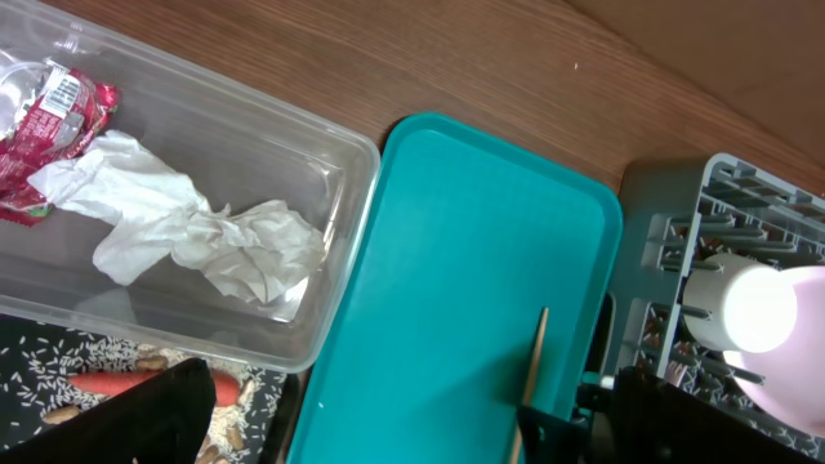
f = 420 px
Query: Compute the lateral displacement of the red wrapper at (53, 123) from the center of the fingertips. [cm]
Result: 25.6 cm left, roughly.
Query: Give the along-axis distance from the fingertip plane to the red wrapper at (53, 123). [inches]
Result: 8.9 in from the fingertips.
